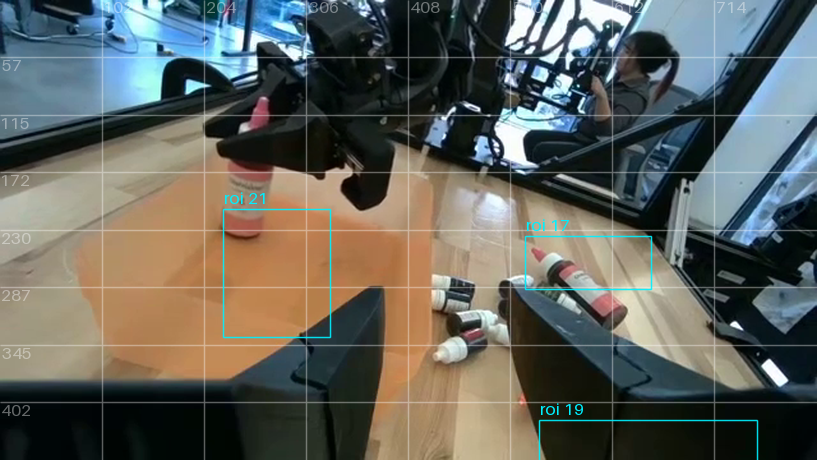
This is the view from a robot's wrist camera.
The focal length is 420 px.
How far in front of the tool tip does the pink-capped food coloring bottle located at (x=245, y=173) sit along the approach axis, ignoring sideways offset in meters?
0.223

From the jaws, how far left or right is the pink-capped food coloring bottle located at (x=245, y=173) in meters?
0.140 left

